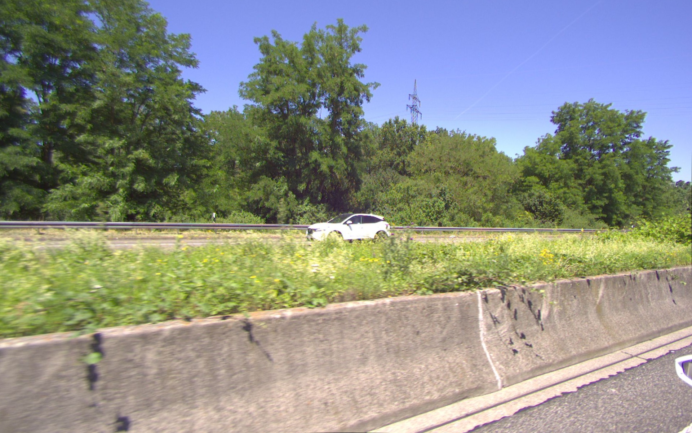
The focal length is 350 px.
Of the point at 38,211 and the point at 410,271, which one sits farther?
the point at 38,211

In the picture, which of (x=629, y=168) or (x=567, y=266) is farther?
(x=629, y=168)

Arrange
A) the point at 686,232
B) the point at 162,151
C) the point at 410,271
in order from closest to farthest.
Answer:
the point at 410,271, the point at 686,232, the point at 162,151

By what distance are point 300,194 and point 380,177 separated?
4002 cm

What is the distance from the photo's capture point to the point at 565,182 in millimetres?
53015

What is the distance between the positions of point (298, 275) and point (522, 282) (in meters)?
2.40

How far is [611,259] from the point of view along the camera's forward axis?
18.1 ft

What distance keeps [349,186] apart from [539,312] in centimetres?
2795

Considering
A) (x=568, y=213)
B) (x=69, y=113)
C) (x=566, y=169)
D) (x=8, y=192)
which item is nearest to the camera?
(x=8, y=192)

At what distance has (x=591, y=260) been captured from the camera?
525 centimetres

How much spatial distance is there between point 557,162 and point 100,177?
5437 centimetres

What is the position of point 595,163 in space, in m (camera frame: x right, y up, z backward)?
(34.44, 7.48, -49.48)

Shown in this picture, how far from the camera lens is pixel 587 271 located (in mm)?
4706

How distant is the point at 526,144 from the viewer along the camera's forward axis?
185 feet

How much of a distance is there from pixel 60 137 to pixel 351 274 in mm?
24143

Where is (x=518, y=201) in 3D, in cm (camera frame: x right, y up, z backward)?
(2245, 222, -4700)

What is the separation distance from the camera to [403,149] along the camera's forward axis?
72832 mm

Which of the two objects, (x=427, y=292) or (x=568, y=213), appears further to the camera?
(x=568, y=213)

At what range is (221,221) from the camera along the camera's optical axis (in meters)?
22.5

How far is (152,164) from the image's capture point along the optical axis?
2269cm

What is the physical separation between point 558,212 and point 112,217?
47.0 m

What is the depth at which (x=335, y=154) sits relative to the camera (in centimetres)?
2666

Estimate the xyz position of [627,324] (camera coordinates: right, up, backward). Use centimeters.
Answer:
(365, -133, -465)
